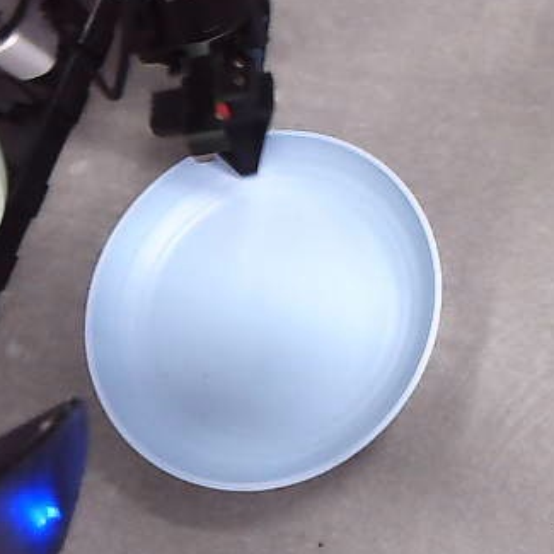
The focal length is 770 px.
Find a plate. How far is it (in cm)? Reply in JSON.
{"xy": [263, 317], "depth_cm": 43.3}
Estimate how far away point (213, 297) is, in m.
0.445
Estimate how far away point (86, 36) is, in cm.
51.2
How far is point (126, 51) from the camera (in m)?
0.400
